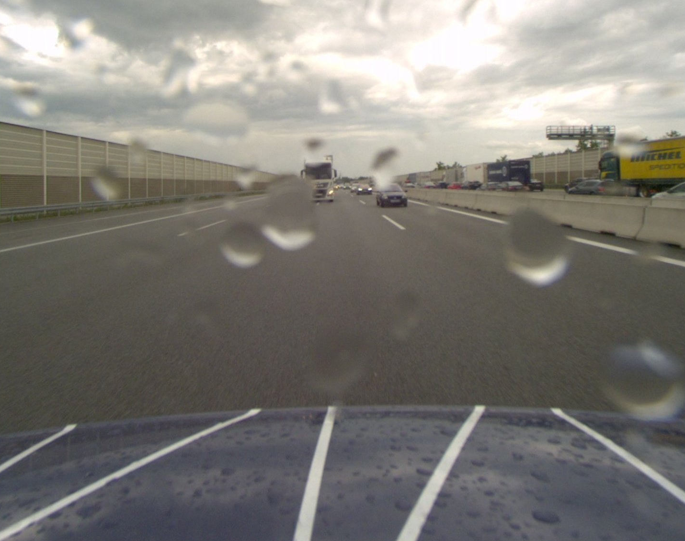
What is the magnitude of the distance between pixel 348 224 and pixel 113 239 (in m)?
8.42

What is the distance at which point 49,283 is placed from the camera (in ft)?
26.5

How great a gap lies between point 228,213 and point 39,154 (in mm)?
13584

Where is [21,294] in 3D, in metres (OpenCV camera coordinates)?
(-5.28, 0.35, 7.24)

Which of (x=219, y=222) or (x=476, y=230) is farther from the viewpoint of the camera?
(x=219, y=222)

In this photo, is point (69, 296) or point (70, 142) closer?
point (69, 296)

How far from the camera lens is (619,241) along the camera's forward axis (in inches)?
427

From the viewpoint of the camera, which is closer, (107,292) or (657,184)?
(107,292)

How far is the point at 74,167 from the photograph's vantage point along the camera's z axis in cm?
3084

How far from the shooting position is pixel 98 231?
17089 millimetres

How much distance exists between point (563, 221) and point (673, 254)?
4.65 meters

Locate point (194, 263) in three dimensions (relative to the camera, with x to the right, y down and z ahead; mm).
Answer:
(-3258, -210, 9623)

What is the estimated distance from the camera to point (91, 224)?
67.3ft

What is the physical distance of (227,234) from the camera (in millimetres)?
14996

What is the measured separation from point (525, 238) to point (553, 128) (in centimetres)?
4975

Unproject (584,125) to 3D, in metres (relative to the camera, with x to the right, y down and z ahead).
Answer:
(30.83, -18.55, 53.91)

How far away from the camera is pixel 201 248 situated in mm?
11784

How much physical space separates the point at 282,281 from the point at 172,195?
47014 millimetres

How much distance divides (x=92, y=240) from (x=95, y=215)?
15.8 m

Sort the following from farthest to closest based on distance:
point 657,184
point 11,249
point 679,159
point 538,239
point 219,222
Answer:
point 657,184
point 679,159
point 219,222
point 11,249
point 538,239

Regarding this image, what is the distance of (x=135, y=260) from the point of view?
33.3 ft

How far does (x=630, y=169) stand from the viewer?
101 feet

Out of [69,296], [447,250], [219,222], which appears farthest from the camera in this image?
[219,222]
